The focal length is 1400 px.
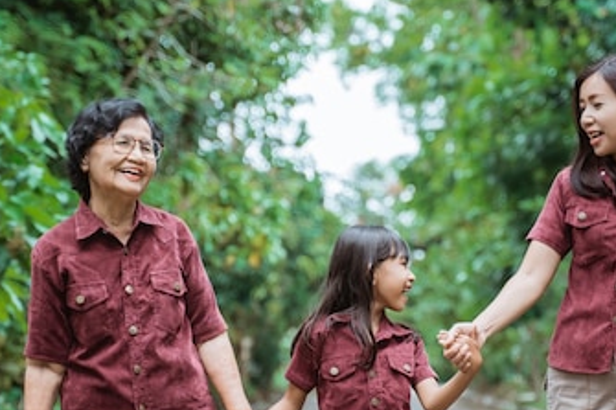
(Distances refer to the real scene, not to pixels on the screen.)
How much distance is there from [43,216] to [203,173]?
821 cm

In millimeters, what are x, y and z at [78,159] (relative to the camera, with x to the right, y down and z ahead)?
(-714, -142, 4386)

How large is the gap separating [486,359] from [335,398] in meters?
26.5

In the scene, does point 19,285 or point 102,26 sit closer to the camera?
point 19,285

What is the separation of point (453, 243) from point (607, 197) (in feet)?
84.4

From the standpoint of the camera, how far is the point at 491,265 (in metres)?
20.9

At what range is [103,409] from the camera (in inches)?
164

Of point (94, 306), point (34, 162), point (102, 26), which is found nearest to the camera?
point (94, 306)

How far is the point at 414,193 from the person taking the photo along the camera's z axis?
23.2 metres

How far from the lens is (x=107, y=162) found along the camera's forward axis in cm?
429

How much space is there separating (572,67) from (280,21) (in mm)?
3505

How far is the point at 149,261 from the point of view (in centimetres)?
429

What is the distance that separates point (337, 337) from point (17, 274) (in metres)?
4.62

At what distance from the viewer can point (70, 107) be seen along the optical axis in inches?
544

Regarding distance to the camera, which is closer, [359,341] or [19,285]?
[359,341]

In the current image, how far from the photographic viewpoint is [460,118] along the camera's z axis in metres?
18.3

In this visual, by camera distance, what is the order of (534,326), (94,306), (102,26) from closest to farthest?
(94,306) < (102,26) < (534,326)

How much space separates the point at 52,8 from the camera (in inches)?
575

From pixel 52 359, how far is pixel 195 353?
44 cm

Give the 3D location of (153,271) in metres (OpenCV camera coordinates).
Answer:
(-0.47, 0.20, 4.27)

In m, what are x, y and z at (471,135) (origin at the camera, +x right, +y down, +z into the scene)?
(2.15, -0.92, 18.41)

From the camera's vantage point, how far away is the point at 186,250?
443cm

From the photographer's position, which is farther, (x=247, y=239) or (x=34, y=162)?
(x=247, y=239)
